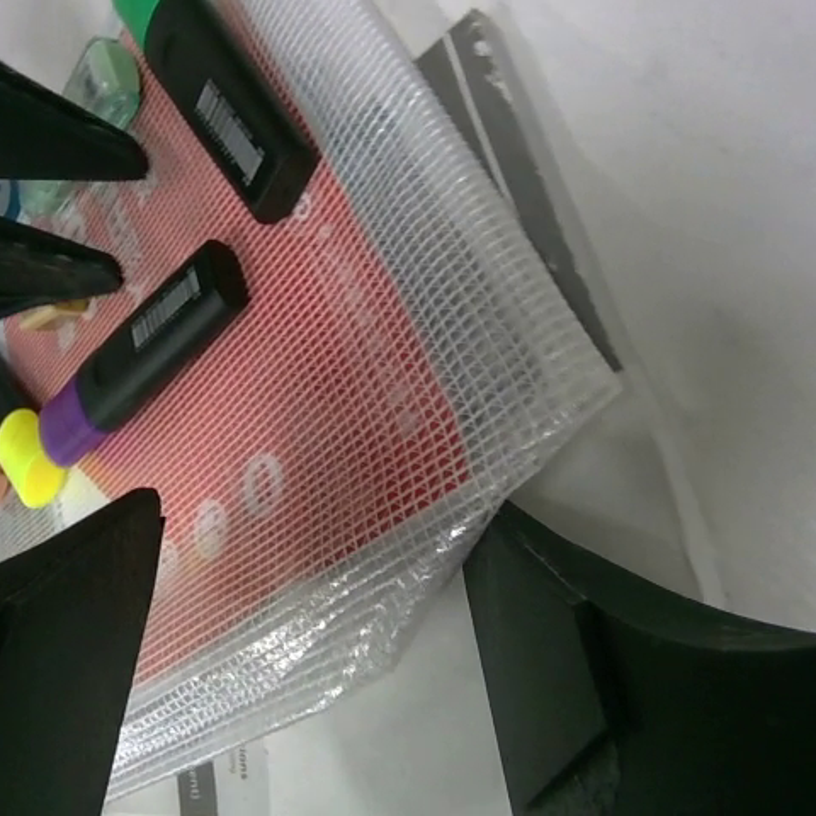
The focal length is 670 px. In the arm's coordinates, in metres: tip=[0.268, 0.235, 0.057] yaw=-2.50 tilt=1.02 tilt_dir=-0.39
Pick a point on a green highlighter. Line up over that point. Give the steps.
Green highlighter: pixel (218, 89)
Where the gripper would land: (347, 491)
Error right in the image ≈ -0.036 m
Error up in the image ≈ 0.102 m
Image right, in the arm's axes = (cos(yaw), sin(yaw)) = (cos(-2.50), sin(-2.50)) = (-0.801, -0.598)
Image up, in the arm's axes = (-sin(yaw), cos(yaw)) = (0.598, -0.801)
Move = error right × image right + error up × image up = -0.036 × (-0.801, -0.598) + 0.102 × (0.598, -0.801) = (0.090, -0.060) m
Target = tip + move = (0.268, 0.235) + (0.090, -0.060) = (0.358, 0.175) m
Length of the move = √(0.090² + (-0.060)²) = 0.108 m
Lined up before the move (within 0.02 m)? 0.108 ≥ 0.02, so no
